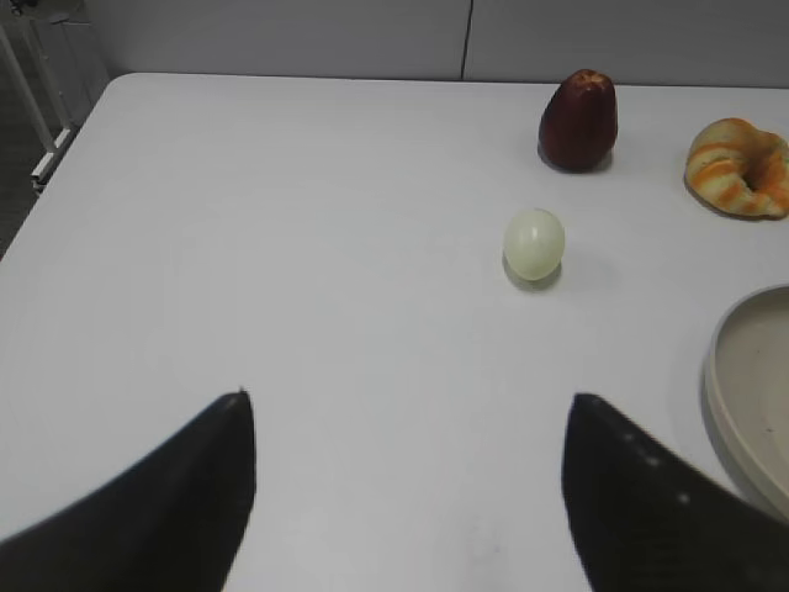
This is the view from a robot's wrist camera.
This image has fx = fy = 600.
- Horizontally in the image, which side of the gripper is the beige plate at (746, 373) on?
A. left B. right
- B
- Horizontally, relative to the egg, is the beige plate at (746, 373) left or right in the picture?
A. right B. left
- A
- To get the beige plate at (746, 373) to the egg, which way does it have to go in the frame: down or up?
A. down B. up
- B
